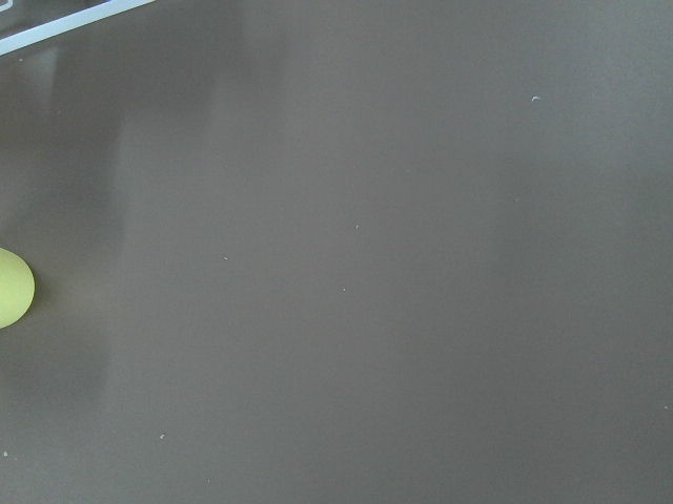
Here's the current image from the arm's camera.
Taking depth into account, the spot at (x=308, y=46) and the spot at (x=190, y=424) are 29.8cm apart.
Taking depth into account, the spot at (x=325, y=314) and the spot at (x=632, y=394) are 23.7cm apart.
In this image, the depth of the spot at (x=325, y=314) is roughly 36.1cm.
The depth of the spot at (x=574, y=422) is 36.1cm.
